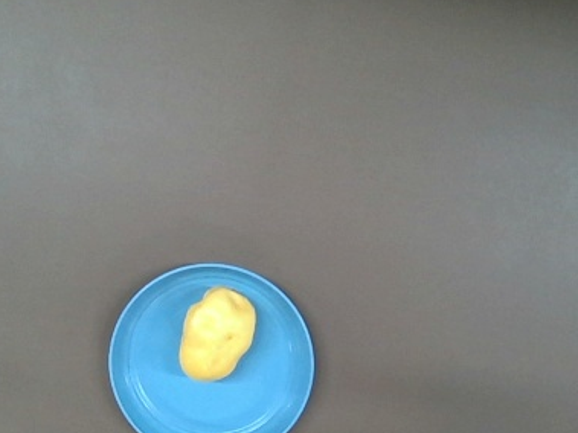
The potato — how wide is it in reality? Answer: 2.6 in
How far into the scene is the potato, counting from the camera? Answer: 21.2 in
